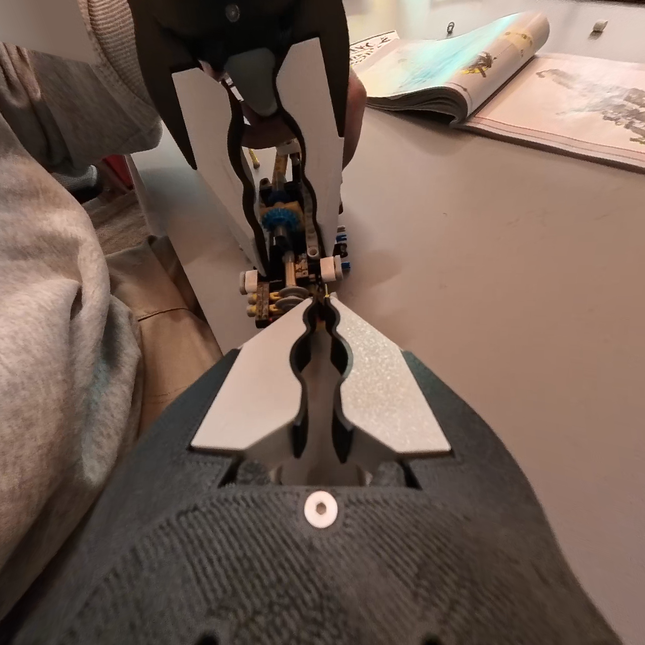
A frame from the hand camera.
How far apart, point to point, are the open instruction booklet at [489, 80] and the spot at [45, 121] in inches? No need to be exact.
15
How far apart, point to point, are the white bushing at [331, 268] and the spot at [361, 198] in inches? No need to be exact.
4
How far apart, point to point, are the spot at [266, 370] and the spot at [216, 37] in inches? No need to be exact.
6
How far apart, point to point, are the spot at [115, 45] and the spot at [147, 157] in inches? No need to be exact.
7
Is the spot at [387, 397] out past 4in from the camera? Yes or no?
No.
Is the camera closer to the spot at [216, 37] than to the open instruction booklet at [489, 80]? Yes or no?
Yes.
